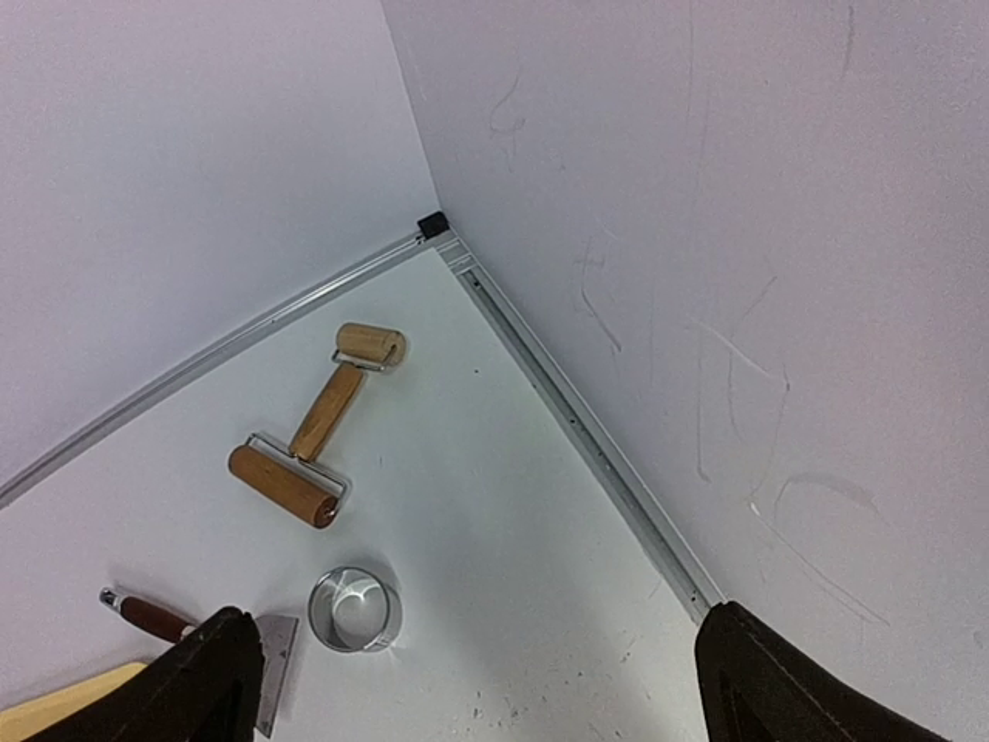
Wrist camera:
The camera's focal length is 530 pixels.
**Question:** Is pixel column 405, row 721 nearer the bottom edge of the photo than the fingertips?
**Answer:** Yes.

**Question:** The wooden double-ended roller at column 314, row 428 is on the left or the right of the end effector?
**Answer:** Left, as far as I can tell.

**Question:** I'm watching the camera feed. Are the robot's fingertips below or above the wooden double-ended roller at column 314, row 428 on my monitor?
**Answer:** In the picture, the robot's fingertips are below the wooden double-ended roller at column 314, row 428.

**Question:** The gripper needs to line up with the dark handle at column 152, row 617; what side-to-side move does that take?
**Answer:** About 27.4 cm left, I think.

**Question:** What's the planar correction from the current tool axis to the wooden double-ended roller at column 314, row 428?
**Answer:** You'd move 14.0 cm left and 14.1 cm down.

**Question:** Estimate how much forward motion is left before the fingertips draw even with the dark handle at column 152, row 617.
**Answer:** Estimated 16.1 cm.

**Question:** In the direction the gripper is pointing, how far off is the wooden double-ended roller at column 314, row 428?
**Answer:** 29.4 cm more.

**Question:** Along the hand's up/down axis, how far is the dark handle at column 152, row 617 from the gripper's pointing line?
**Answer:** Around 24.7 cm down, I think.

